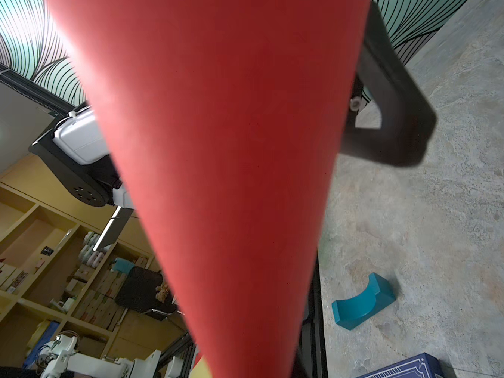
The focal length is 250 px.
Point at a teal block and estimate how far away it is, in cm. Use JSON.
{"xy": [356, 309], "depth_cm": 31.5}
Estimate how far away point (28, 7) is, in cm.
58.4
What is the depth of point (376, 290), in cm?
29.2
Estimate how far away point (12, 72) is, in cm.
67.8
